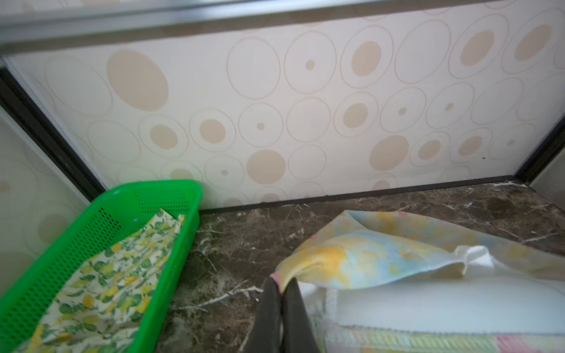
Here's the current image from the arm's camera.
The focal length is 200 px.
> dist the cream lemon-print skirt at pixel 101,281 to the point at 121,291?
2.6 in
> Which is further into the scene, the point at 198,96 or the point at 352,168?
the point at 352,168
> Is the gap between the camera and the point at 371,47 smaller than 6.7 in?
no
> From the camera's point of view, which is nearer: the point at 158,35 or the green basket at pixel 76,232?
the point at 158,35
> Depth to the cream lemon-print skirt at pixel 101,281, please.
15.9 in
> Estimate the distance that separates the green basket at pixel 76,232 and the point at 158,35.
16.3 in
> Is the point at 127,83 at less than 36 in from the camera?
yes
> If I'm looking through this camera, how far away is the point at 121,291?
14.9 in
